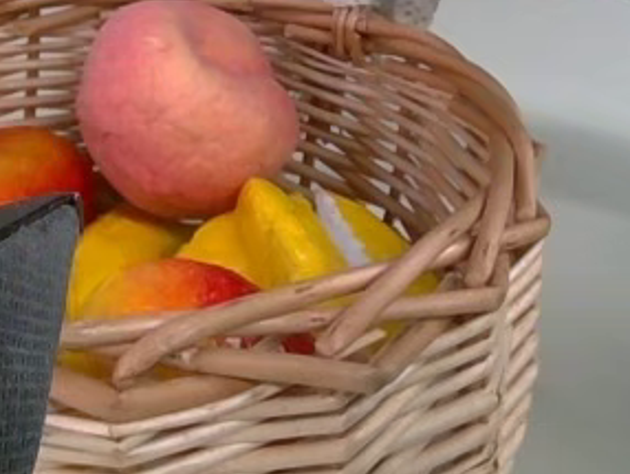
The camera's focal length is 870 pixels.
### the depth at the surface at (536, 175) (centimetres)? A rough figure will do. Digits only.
19

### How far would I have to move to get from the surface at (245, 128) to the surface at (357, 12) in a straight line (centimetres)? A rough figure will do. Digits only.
6

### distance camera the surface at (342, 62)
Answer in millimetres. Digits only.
279

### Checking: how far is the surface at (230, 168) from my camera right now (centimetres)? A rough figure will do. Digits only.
25

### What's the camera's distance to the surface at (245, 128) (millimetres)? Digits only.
246

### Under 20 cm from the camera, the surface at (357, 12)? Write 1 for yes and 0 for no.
0

